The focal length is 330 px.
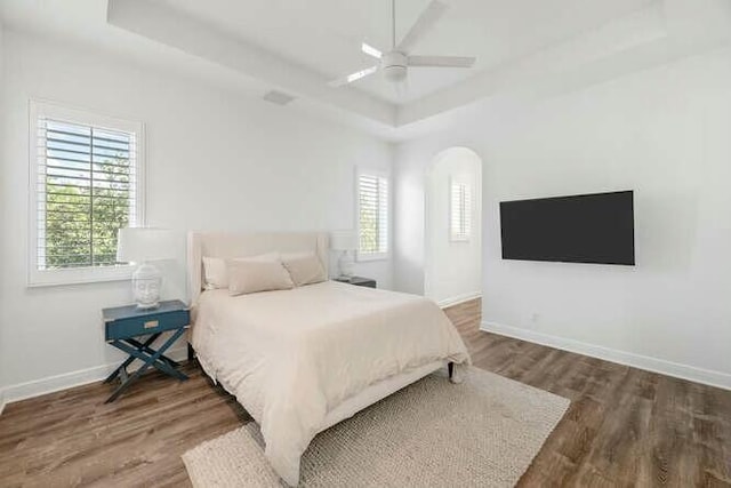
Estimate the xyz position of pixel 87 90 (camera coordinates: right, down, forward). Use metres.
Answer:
(-2.39, -1.32, 2.81)

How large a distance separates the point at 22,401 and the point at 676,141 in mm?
5894

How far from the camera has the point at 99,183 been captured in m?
2.84

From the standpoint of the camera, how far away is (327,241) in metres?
4.43

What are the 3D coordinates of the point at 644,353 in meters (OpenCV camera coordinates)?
(2.69, 1.06, 3.14)

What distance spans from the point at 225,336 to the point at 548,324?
11.4ft

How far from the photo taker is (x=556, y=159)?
3.72 metres

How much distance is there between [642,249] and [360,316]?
9.44 feet

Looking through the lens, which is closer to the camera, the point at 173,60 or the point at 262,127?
the point at 173,60

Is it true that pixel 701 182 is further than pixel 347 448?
Yes

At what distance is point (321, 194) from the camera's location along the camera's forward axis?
14.9 ft

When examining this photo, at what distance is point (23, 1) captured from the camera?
2.24 m

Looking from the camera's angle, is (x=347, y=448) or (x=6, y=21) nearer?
(x=347, y=448)

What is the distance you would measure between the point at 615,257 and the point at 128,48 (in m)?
4.77

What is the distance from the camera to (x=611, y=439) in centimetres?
206

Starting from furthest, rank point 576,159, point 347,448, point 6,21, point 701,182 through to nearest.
point 576,159 → point 701,182 → point 6,21 → point 347,448

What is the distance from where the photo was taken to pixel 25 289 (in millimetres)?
2574

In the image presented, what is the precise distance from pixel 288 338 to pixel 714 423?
9.58 feet

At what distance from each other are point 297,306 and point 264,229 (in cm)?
168

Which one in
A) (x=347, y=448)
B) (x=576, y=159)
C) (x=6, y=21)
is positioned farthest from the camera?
(x=576, y=159)

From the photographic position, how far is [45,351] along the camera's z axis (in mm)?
2639

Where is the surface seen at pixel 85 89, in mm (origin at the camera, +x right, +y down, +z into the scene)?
(-2402, -1321, 2799)

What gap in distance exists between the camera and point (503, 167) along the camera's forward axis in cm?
418
